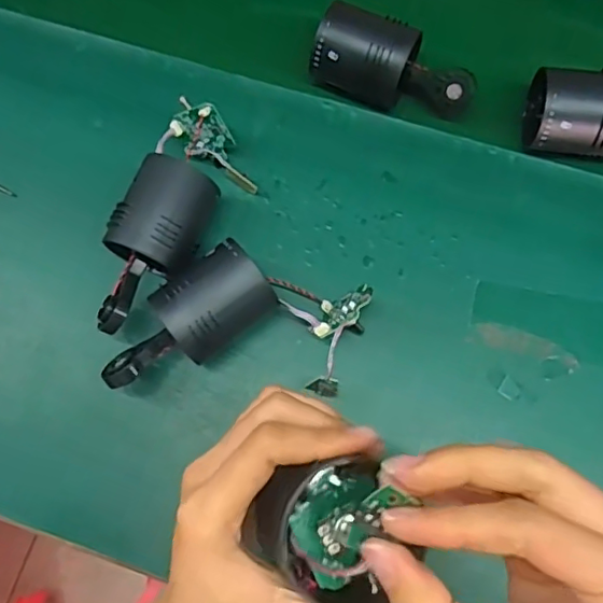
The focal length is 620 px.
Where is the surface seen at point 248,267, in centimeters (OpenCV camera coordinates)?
(-3.2, -2.1, 37.8)

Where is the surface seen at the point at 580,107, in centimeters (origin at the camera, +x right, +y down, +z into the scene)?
(18.5, -12.9, 41.3)

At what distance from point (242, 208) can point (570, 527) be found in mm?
314

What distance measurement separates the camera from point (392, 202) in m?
0.45

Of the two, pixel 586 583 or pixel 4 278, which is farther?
pixel 4 278

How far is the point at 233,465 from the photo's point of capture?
226mm

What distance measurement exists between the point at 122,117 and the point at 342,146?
0.17 m

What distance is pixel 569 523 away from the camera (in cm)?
18.4

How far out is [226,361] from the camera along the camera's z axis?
0.42 m

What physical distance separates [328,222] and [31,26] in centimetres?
27.7

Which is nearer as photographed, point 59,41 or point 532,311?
point 532,311

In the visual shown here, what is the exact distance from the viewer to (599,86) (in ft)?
1.36

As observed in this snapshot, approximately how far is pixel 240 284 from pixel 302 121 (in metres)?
0.16

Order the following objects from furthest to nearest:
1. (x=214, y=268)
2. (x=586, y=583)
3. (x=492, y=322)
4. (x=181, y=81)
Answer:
1. (x=181, y=81)
2. (x=492, y=322)
3. (x=214, y=268)
4. (x=586, y=583)

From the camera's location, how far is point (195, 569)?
0.23 metres

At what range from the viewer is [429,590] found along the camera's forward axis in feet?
0.61

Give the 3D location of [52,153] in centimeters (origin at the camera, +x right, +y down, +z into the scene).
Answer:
(-18.4, -10.9, 46.0)

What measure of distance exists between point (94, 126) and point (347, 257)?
21.3 centimetres

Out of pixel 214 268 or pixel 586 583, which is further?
pixel 214 268

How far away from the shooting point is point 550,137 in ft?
1.38

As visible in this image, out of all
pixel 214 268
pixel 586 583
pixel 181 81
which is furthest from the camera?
pixel 181 81

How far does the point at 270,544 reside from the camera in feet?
0.77

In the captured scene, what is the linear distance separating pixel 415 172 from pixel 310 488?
0.917 ft
